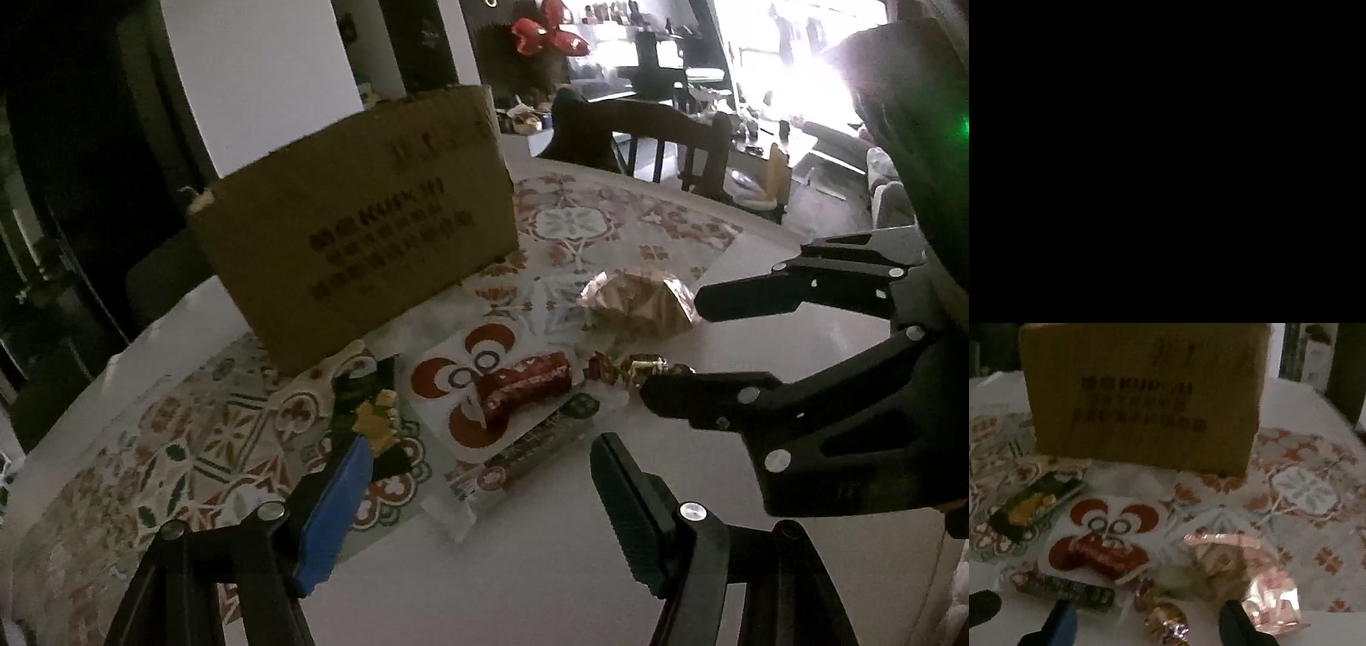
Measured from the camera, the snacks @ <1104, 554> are 190 millimeters away.
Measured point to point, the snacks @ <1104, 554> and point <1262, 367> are 190 millimeters apart.
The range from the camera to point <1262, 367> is 229 millimeters.
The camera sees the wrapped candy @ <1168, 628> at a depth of 153 millimeters.
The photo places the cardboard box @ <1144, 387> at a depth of 257 millimeters.
